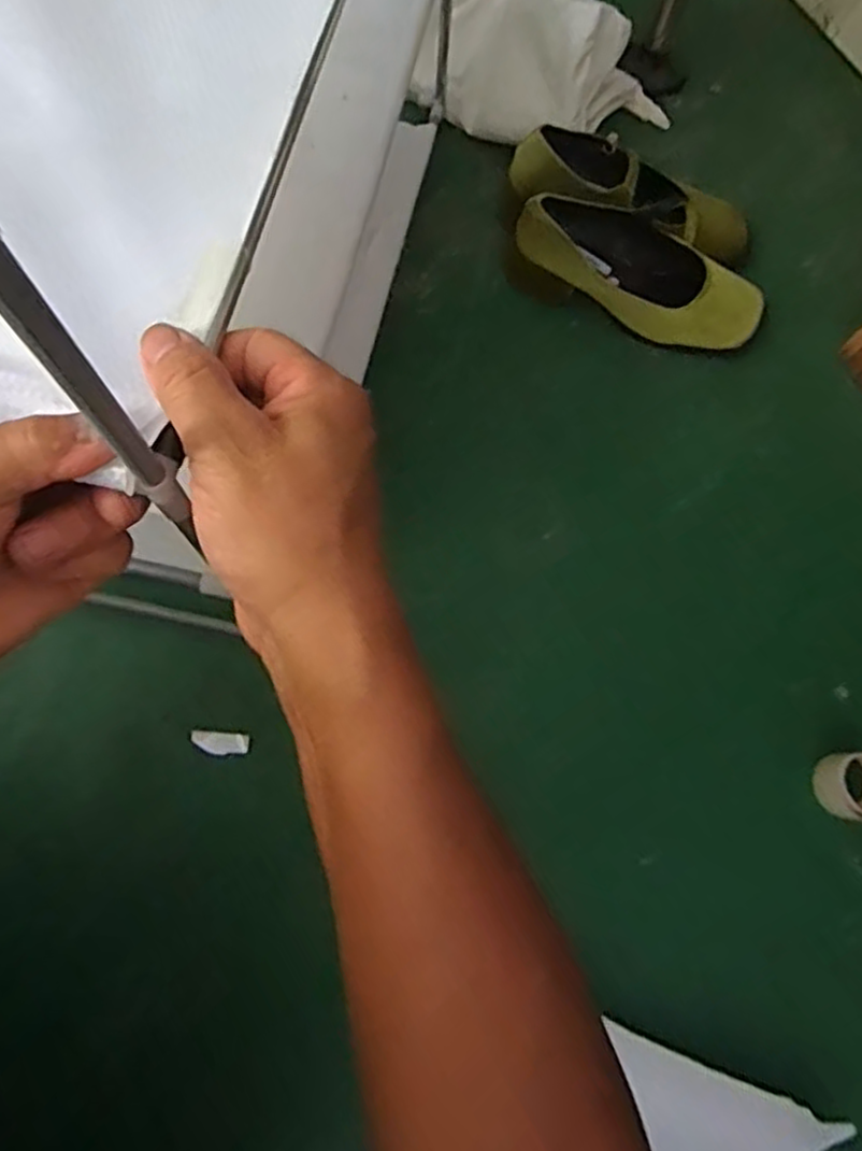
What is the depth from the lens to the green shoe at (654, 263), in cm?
70.6
